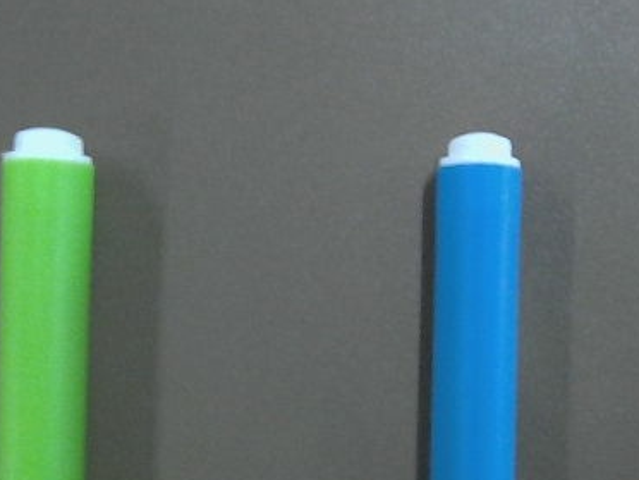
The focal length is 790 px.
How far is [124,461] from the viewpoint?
0.158 m

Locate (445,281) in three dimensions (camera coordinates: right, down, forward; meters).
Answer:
(0.023, 0.008, 0.145)

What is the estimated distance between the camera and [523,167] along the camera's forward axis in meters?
0.155

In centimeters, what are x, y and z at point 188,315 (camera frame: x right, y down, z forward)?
(-2.5, 1.5, 15.8)

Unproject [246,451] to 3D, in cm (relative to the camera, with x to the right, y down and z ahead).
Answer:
(-1.4, 4.1, 15.7)

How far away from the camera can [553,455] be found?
153 mm

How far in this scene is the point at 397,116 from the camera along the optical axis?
6.17 inches

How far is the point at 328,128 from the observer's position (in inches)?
6.20

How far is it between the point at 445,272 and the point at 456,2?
5.5 centimetres

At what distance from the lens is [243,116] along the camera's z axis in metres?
0.159

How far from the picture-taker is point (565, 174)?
0.154m

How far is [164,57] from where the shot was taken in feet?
0.525

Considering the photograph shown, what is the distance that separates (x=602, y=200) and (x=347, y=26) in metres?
0.062

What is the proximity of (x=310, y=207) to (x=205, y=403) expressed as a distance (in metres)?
0.043

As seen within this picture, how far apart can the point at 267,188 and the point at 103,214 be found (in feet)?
0.105

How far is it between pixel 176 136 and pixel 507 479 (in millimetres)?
91

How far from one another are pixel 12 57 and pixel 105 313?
0.054m

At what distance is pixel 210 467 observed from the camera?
0.157m
